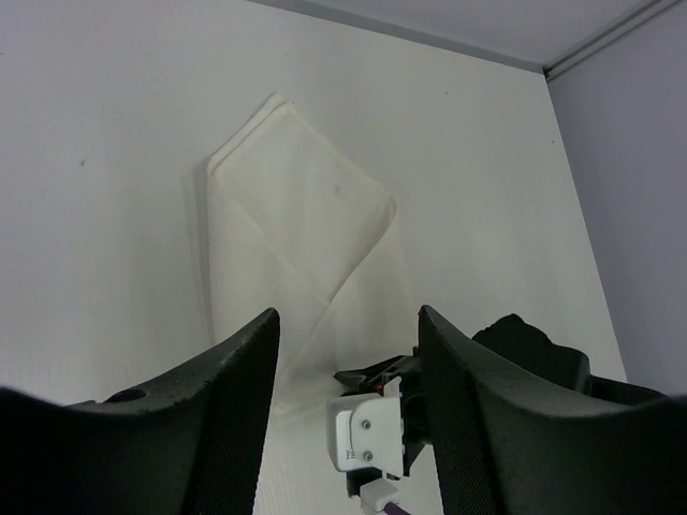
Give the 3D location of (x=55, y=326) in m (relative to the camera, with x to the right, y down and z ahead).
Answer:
(-0.229, 0.052, 0.324)

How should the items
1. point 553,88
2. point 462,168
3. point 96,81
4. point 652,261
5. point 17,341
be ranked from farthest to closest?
1. point 553,88
2. point 652,261
3. point 462,168
4. point 96,81
5. point 17,341

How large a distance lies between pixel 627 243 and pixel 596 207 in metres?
0.088

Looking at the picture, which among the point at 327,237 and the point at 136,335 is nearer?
the point at 136,335

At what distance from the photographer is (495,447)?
0.069 meters

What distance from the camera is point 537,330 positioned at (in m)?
0.257

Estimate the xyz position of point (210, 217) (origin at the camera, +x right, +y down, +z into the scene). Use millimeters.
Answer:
(-134, -41, 405)

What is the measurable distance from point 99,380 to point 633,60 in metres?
0.921

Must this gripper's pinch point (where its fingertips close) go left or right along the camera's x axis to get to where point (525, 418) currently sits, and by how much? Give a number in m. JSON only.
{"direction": "right", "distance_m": 0.026}

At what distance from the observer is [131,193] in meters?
0.372

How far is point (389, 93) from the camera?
0.569 meters

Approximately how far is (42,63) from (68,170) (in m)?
0.097

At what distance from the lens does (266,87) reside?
0.471 m

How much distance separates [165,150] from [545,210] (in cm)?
59.6

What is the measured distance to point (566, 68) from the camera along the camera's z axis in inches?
32.28

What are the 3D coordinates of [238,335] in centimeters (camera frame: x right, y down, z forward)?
(-3.0, 2.0, 11.4)

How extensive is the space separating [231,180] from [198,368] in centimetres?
36.0

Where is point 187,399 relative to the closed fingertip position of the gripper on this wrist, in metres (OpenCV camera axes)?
(-0.026, 0.005, -0.078)

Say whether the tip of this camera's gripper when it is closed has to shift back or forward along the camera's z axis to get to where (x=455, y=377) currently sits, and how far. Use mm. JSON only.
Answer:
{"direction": "back", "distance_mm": 56}

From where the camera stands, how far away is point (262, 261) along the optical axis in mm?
424

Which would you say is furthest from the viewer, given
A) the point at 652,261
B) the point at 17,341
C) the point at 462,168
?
the point at 652,261

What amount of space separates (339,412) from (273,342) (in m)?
0.153

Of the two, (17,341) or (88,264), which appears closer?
(17,341)

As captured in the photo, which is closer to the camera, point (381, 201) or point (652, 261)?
point (381, 201)

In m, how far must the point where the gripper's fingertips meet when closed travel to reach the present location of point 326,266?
0.314

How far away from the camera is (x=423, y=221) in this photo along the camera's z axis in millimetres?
553

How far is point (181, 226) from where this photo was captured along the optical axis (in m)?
0.390
